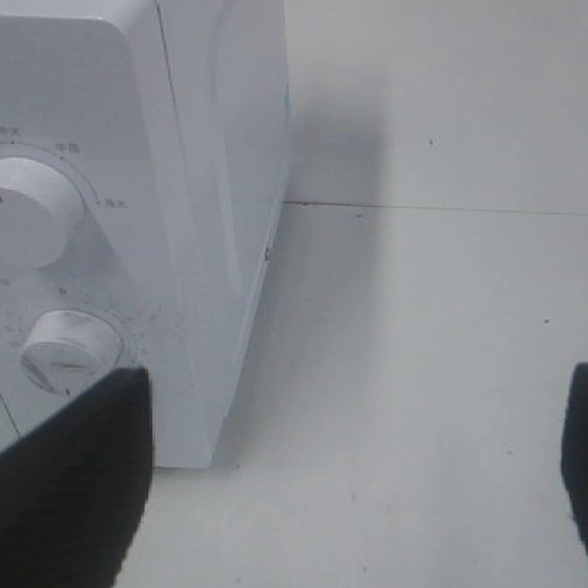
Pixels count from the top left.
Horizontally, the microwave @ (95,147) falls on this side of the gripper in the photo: left
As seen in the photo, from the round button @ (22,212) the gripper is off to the right.
